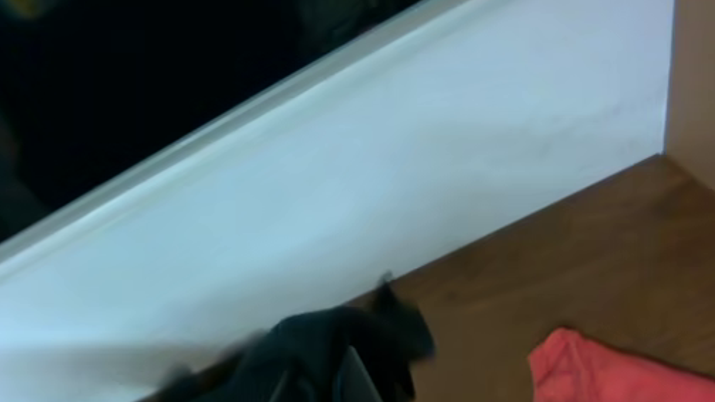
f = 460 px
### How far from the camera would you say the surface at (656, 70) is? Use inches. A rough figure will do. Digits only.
24

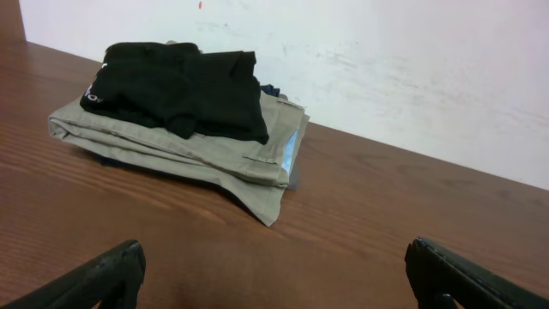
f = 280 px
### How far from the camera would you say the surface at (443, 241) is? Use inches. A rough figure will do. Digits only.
15

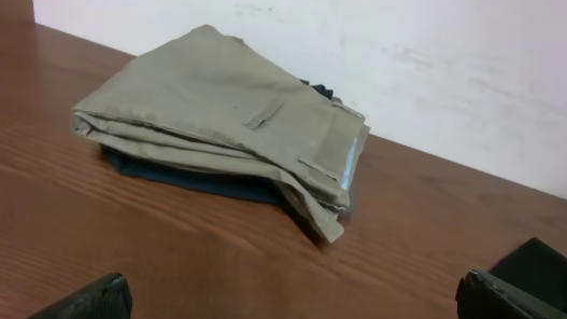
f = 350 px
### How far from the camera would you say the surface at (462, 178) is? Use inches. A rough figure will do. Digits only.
22

